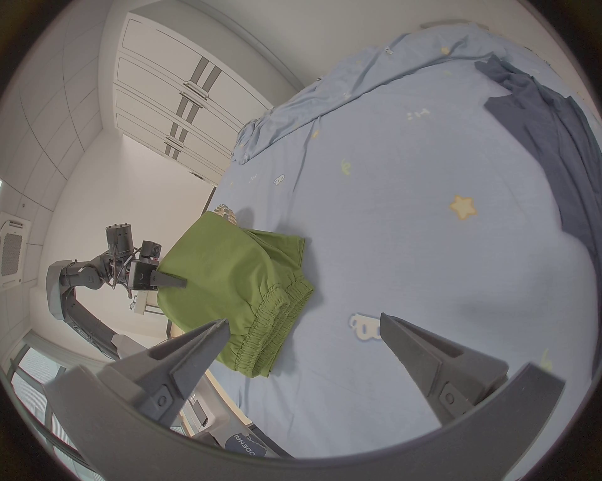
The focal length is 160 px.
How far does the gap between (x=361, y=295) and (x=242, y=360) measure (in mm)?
213

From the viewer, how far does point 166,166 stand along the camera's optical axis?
8.080ft

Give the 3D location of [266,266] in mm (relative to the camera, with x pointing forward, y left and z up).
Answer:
(259, 55, -41)

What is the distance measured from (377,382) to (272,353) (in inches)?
6.54

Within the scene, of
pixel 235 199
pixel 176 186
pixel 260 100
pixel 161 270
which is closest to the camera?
pixel 161 270

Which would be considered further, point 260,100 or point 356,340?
point 260,100

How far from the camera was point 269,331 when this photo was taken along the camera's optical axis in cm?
22.7

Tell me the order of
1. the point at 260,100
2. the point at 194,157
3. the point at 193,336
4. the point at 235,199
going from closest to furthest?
the point at 193,336 < the point at 235,199 < the point at 260,100 < the point at 194,157

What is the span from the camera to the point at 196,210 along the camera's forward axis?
3.094 metres

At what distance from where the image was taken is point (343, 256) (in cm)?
24.9

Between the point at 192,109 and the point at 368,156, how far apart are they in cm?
161.6

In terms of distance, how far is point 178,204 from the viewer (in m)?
2.787

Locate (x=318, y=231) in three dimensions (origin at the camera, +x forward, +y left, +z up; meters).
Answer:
(0.300, -0.034, 0.016)

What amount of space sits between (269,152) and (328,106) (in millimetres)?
313

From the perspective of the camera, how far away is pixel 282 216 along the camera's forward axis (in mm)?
393

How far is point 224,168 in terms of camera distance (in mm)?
1772

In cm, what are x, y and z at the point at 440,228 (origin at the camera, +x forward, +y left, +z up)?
(16.7, -17.9, 1.6)

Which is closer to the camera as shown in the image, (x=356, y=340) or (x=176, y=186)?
(x=356, y=340)

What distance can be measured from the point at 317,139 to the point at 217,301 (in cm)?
49.2

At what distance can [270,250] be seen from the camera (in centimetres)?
27.8

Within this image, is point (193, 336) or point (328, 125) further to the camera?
point (328, 125)

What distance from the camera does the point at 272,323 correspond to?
227 millimetres

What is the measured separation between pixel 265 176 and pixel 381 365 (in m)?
0.612
